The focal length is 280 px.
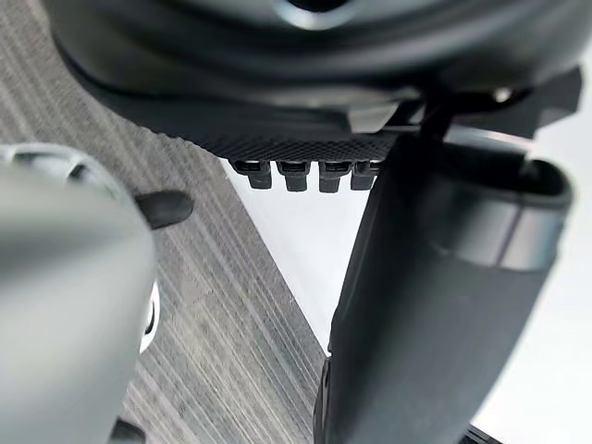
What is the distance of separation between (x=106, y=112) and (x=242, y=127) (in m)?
0.606

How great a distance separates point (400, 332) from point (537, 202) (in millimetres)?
29

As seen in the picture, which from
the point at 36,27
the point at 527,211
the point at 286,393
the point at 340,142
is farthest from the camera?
the point at 286,393

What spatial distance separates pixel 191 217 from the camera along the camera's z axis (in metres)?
0.577

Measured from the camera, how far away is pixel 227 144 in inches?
2.90

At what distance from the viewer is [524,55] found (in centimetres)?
4.2

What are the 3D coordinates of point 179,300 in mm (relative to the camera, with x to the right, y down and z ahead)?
(-273, 136, 577)

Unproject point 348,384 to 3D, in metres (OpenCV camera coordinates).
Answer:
(0.008, 0.031, 0.057)

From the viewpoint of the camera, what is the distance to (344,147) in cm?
7.0

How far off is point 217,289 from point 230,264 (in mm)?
61

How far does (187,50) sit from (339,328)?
5.8 cm

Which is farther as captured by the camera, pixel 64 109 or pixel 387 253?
pixel 64 109

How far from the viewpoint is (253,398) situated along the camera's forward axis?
662mm

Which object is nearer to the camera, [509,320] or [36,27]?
[509,320]

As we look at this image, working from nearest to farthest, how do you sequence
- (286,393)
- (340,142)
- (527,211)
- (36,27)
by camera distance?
1. (527,211)
2. (340,142)
3. (36,27)
4. (286,393)

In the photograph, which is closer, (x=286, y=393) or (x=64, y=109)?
(x=64, y=109)

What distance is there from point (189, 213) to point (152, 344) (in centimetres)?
27.7

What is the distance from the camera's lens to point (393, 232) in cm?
4.9

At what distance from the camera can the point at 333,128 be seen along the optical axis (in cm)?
5.9

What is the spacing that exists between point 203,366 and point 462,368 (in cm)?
67.0

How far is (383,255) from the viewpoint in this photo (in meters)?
0.051

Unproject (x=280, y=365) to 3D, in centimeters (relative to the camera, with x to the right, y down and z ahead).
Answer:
(-7.3, 32.5, 68.6)

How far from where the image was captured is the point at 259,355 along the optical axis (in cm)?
66.0
